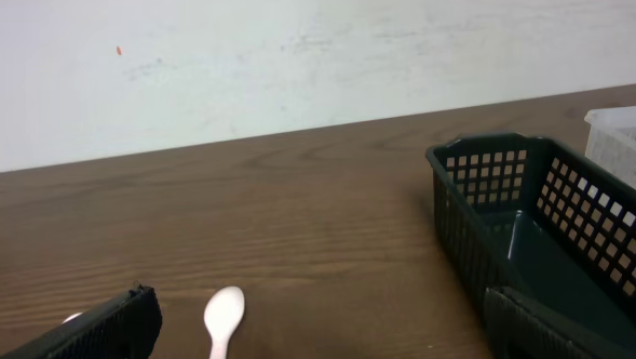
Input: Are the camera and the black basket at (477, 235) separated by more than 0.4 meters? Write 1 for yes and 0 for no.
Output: 0
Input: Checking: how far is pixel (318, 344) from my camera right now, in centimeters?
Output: Roughly 26.8 centimeters
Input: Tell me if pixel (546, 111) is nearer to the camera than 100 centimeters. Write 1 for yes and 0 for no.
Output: 1
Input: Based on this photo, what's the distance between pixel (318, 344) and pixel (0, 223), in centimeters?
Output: Roughly 45.8 centimeters
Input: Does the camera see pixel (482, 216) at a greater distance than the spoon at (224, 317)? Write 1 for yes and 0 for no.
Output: 1
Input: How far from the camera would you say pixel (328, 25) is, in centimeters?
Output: Roughly 54.0 centimeters
